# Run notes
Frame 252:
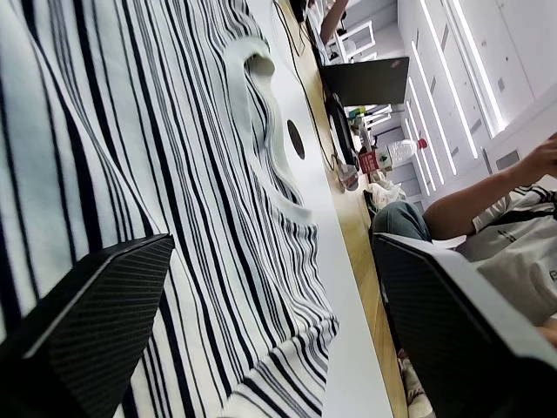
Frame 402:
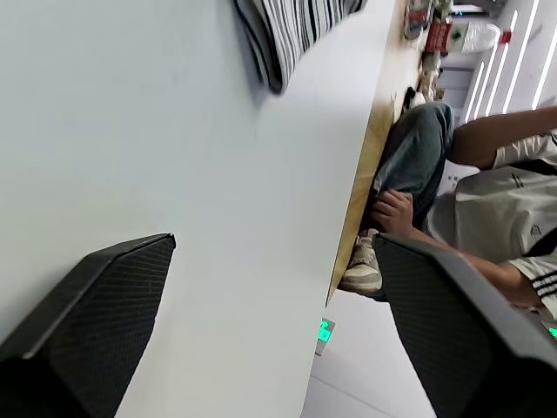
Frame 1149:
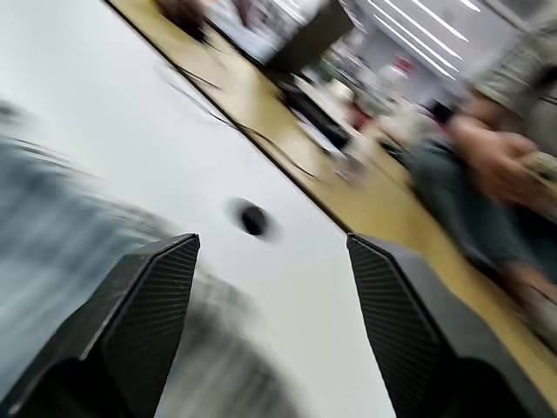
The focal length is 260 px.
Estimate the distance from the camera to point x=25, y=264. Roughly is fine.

about 0.13 m

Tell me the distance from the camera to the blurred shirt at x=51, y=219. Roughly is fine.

about 0.15 m

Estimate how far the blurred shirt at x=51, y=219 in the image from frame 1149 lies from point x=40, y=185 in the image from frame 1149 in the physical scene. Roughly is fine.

about 0.03 m

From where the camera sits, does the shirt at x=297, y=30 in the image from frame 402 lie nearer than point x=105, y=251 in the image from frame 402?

no

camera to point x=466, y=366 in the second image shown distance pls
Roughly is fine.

about 0.06 m

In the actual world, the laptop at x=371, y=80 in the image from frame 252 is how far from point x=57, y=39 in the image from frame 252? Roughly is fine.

about 0.88 m

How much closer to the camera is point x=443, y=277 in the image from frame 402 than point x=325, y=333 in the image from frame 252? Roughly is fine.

0.16 m

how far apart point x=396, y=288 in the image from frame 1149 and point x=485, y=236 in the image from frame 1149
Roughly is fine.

about 0.70 m

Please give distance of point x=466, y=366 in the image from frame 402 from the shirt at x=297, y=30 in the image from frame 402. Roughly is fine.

about 0.16 m

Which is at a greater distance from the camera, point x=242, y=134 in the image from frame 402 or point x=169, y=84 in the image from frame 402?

point x=242, y=134 in the image from frame 402

